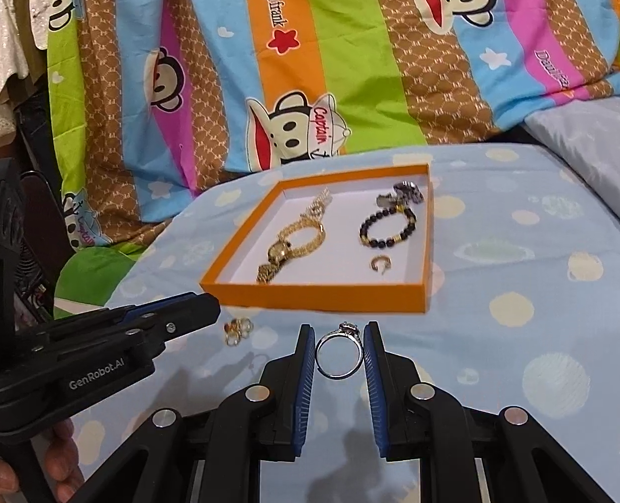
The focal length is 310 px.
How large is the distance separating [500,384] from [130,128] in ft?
2.520

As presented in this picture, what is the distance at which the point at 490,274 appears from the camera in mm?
220

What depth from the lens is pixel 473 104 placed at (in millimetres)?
426

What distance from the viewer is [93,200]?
60.2 centimetres

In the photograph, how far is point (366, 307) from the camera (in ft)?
0.748

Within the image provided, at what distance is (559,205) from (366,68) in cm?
43.4

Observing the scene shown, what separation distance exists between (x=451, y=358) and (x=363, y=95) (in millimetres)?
515

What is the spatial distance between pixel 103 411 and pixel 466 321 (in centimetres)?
34.6

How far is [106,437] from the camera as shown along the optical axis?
20.5 cm

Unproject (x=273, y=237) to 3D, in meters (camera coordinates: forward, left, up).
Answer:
(0.369, 0.044, 0.017)

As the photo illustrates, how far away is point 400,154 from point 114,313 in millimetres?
437

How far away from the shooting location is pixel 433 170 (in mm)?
383

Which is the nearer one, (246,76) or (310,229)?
(310,229)

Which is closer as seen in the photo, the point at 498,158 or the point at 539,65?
the point at 498,158

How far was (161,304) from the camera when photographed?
15.9 cm

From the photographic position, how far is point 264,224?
39.0 cm

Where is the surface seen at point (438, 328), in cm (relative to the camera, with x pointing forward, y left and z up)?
(20.0, -9.1, -5.5)

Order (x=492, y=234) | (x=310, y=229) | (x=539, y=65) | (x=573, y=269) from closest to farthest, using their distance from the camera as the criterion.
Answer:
(x=573, y=269)
(x=492, y=234)
(x=310, y=229)
(x=539, y=65)

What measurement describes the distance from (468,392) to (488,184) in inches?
10.41

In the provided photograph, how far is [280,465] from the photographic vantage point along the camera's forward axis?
0.519ft

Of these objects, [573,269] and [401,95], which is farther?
[401,95]

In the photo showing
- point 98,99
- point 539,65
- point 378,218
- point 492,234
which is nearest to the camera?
point 492,234

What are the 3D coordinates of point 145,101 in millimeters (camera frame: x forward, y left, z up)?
(582, 390, 346)
